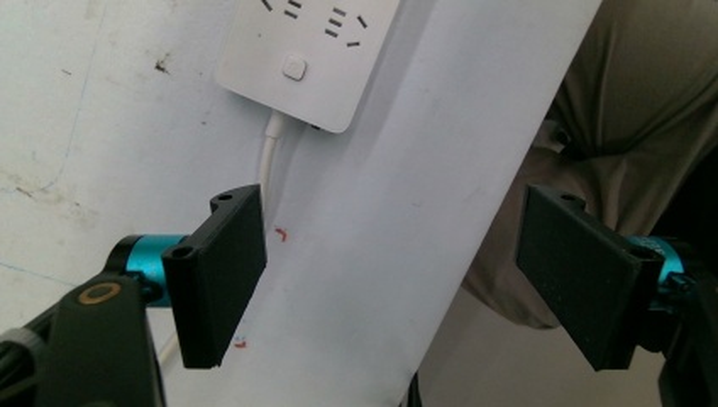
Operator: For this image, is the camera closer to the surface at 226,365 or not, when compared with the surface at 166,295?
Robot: nope
